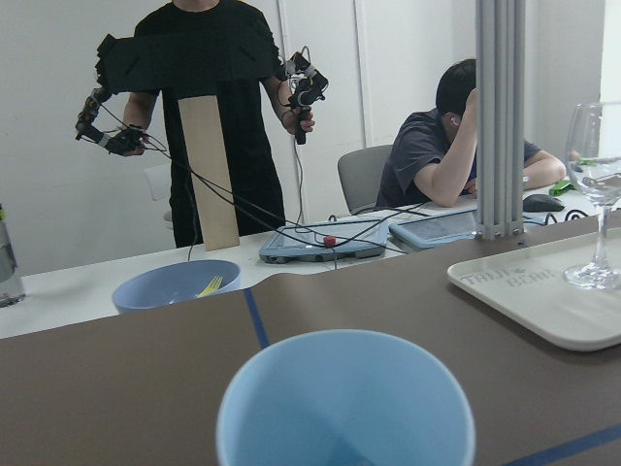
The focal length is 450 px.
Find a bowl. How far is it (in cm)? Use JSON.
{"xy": [179, 282], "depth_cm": 78.5}
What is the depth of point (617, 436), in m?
0.30
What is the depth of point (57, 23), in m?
2.06
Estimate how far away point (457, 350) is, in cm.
41.7
